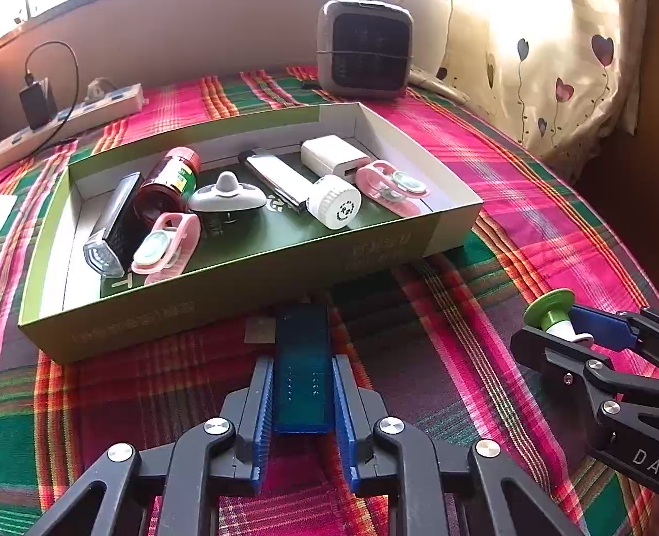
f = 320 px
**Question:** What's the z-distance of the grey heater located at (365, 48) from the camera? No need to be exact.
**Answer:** roughly 31 cm

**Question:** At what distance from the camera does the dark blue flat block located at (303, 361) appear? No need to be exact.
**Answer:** roughly 12 cm

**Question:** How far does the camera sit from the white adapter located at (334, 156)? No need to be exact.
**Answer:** roughly 20 cm

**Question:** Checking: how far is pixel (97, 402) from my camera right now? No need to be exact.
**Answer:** roughly 10 cm

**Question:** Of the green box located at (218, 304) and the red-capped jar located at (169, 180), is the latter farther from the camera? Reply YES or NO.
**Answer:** YES

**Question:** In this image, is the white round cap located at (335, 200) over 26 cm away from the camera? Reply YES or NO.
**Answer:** NO

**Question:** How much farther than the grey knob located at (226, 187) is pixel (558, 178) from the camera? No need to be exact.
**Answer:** roughly 13 cm

